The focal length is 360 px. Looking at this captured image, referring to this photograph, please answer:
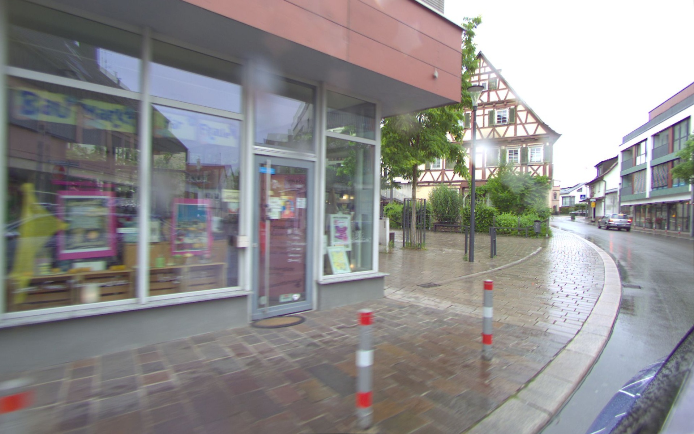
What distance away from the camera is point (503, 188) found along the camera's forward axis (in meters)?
23.6

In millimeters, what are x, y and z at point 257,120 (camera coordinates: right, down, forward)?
(-1127, -1172, 4740)

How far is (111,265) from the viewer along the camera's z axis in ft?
13.2

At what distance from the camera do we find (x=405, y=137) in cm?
1222

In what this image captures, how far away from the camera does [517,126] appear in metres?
26.5

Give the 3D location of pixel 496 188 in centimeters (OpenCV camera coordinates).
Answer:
(1022, -153, 2374)

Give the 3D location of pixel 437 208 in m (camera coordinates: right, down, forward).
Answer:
(6.99, -0.27, 26.43)

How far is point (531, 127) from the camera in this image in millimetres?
26042

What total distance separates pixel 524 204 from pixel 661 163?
18.6 meters

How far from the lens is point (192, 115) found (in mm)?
4213

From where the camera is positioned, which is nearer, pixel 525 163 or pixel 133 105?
pixel 133 105

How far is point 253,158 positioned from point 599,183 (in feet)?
206

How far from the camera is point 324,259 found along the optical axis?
242 inches

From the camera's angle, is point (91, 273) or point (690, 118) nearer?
point (91, 273)

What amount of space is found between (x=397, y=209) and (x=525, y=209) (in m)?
8.70

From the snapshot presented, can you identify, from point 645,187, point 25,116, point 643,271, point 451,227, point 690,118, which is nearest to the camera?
point 25,116

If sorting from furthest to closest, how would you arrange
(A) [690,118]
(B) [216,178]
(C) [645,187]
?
(C) [645,187]
(A) [690,118]
(B) [216,178]

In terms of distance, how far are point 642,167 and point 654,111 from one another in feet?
24.1

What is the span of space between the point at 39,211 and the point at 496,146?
1120 inches

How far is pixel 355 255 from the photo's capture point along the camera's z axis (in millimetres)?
6456

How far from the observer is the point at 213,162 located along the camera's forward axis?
4350mm

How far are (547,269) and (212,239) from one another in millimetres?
8480

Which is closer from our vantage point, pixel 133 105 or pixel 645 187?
pixel 133 105
